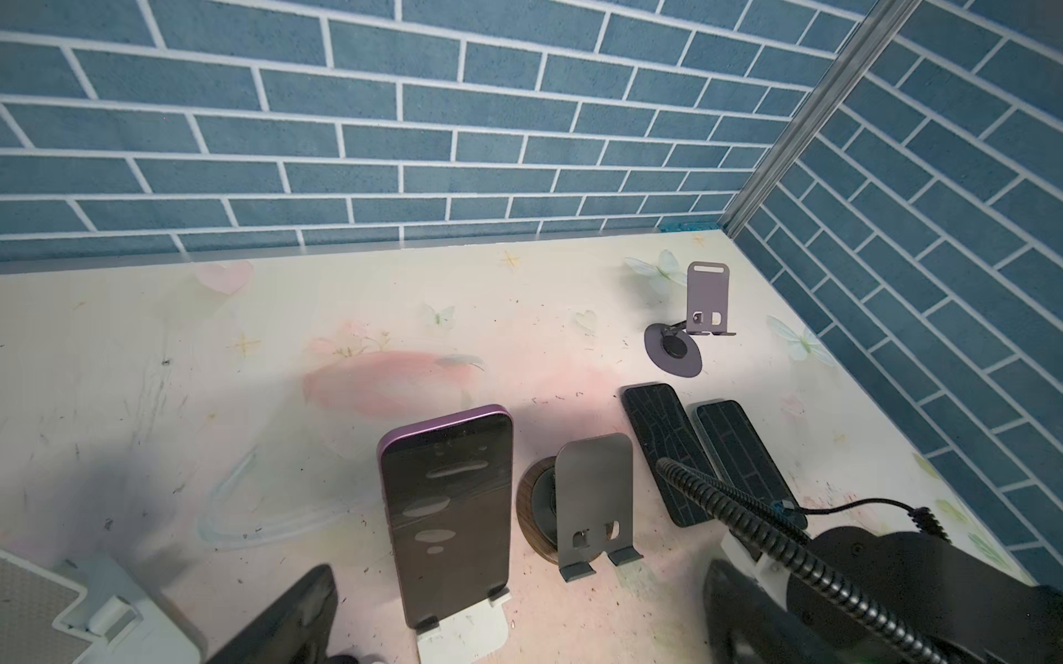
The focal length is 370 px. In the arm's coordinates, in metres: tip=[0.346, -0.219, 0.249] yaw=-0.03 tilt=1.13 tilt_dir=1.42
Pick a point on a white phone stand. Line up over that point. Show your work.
White phone stand: pixel (465, 632)
Going straight down, the gripper lands at: (446, 622)
Error right in the picture ≈ 0.018 m
Error up in the picture ≈ -0.002 m
Picture right, in the arm's axes = (cos(yaw), sin(yaw)) = (cos(-0.03), sin(-0.03)) = (1.000, -0.030)
Picture up, in the arm's axes = (-sin(yaw), cos(yaw)) = (0.030, 1.000)
Move = error right * picture right + error up * picture up = 0.018 * (1.000, -0.030) + (-0.002) * (0.030, 1.000) = (0.018, -0.003) m
New position = tip + move = (0.346, -0.219) + (0.018, -0.003) = (0.364, -0.222) m
Distance to move = sqrt(0.018^2 + (-0.003)^2) = 0.018 m
Already lined up (within 0.02 m)? 0.018 < 0.02, so yes
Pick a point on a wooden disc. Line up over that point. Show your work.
Wooden disc: pixel (530, 518)
Going straight down, the gripper lands at: (446, 622)
Error right in the picture ≈ 0.068 m
Error up in the picture ≈ 0.075 m
Picture right, in the arm's axes = (cos(yaw), sin(yaw)) = (cos(-0.03), sin(-0.03)) = (1.000, -0.030)
Picture up, in the arm's axes = (-sin(yaw), cos(yaw)) = (0.030, 1.000)
Move = error right * picture right + error up * picture up = 0.068 * (1.000, -0.030) + 0.075 * (0.030, 1.000) = (0.070, 0.073) m
New position = tip + move = (0.346, -0.219) + (0.070, 0.073) = (0.416, -0.146) m
Distance to move = sqrt(0.070^2 + 0.073^2) = 0.101 m
Already lined up (within 0.02 m)? 0.101 >= 0.02, so no
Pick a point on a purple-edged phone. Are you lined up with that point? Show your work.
Purple-edged phone: pixel (449, 505)
Going straight down, the gripper lands at: (446, 622)
Error right in the picture ≈ -0.011 m
Error up in the picture ≈ 0.046 m
Picture right, in the arm's axes = (cos(yaw), sin(yaw)) = (cos(-0.03), sin(-0.03)) = (1.000, -0.030)
Picture up, in the arm's axes = (-sin(yaw), cos(yaw)) = (0.030, 1.000)
Move = error right * picture right + error up * picture up = -0.011 * (1.000, -0.030) + 0.046 * (0.030, 1.000) = (-0.010, 0.046) m
New position = tip + move = (0.346, -0.219) + (-0.010, 0.046) = (0.336, -0.173) m
Distance to move = sqrt((-0.010)^2 + 0.046^2) = 0.047 m
Lined up (within 0.02 m)? 0.047 >= 0.02, so no
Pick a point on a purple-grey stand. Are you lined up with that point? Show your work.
Purple-grey stand: pixel (707, 299)
Going straight down, the gripper lands at: (446, 622)
Error right in the picture ≈ 0.267 m
Error up in the picture ≈ 0.297 m
Picture right, in the arm's axes = (cos(yaw), sin(yaw)) = (cos(-0.03), sin(-0.03)) = (1.000, -0.030)
Picture up, in the arm's axes = (-sin(yaw), cos(yaw)) = (0.030, 1.000)
Move = error right * picture right + error up * picture up = 0.267 * (1.000, -0.030) + 0.297 * (0.030, 1.000) = (0.276, 0.289) m
New position = tip + move = (0.346, -0.219) + (0.276, 0.289) = (0.622, 0.070) m
Distance to move = sqrt(0.276^2 + 0.289^2) = 0.400 m
Lined up (within 0.02 m)? 0.400 >= 0.02, so no
